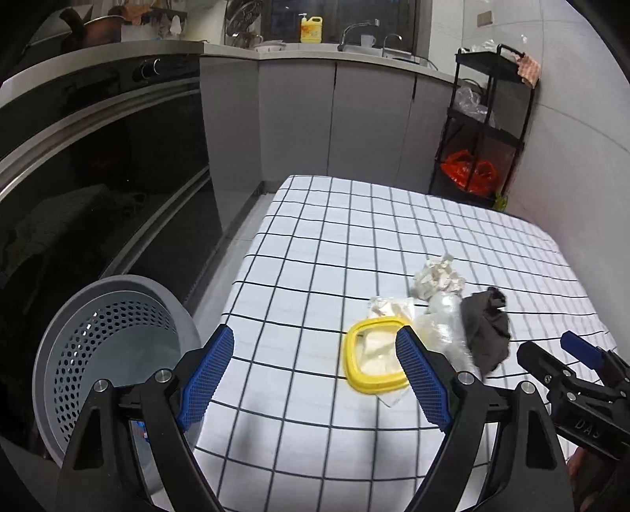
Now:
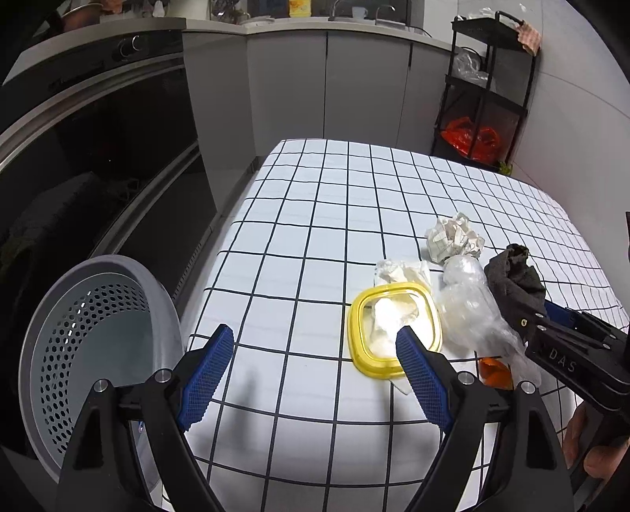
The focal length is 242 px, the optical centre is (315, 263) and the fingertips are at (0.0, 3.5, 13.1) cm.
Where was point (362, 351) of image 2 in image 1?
[355, 371]
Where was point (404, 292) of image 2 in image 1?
[391, 325]
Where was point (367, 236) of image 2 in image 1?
[363, 274]
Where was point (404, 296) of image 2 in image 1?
[391, 328]
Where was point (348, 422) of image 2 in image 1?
[341, 429]
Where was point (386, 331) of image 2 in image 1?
[374, 355]
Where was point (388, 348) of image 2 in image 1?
[376, 369]
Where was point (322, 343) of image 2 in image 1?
[322, 363]
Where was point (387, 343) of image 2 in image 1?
[375, 365]
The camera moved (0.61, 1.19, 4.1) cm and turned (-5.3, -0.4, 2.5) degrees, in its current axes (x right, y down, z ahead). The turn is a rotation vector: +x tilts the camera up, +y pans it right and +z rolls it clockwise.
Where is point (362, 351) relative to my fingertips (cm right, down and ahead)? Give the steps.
Match in image 1: (355, 371)
Lens distortion: small
With the camera's turn undone = (355, 371) rotated by (5.3, 0.4, -2.5) degrees = (359, 343)
Disparity in y = 343 - 351 = -8 px, too small to triangulate
Estimated depth ≈ 15.2 cm
Right of the camera ≈ 3.2 cm
Down from the camera ≈ 5.9 cm
From the fingertips = (right, down, depth) - fingertips = (3.2, 5.9, 15.2) - (0.0, 3.5, 13.1) = (3.2, 2.4, 2.1) cm
Between the fingers? no
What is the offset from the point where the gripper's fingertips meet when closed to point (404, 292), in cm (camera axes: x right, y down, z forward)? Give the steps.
Match in image 1: (391, 325)
Lens distortion: small
With the camera's turn undone = (391, 325) rotated by (5.3, 0.4, -2.5) degrees = (394, 298)
Disparity in x = 394 - 404 = -10 px
Pixels from centre = 394 - 315 = 79 px
Depth = (focal length × move right - pixels from centre × move ahead) / disparity = (242 × 0.61 - 79 × 4.1) / (-10) = (147.62 - 323.9) / (-10) = -176.28 / (-10) = 17.6 cm
Right of the camera ≈ 6.9 cm
Down from the camera ≈ 2.2 cm
From the fingertips = (right, down, depth) - fingertips = (6.9, 2.2, 17.6) - (0.0, 3.5, 13.1) = (6.9, -1.3, 4.5) cm
Between the fingers? no
